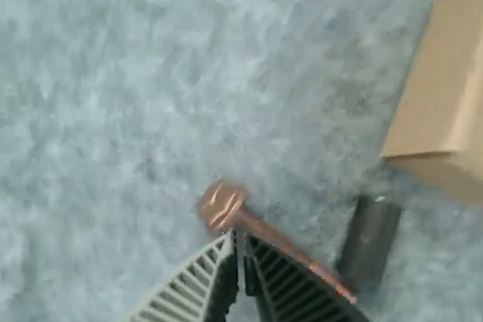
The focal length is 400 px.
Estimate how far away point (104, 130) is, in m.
0.14
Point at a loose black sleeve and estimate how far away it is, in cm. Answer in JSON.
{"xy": [369, 238], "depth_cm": 15.2}
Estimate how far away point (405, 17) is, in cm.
17.2
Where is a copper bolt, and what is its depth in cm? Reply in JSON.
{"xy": [224, 205], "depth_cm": 13.3}
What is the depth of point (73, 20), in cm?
13.2
